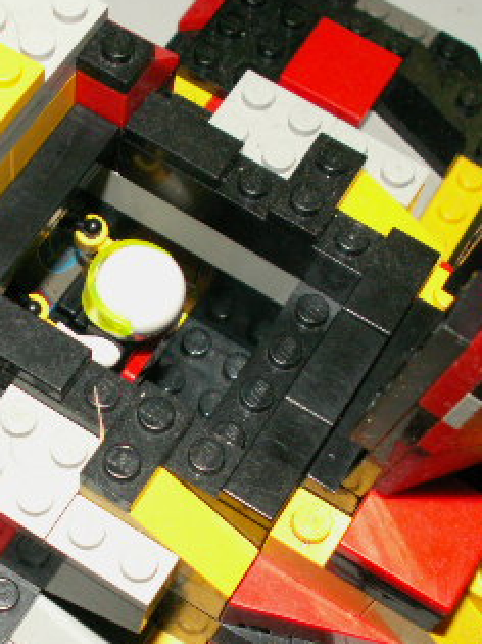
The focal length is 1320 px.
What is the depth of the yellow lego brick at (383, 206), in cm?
20.0
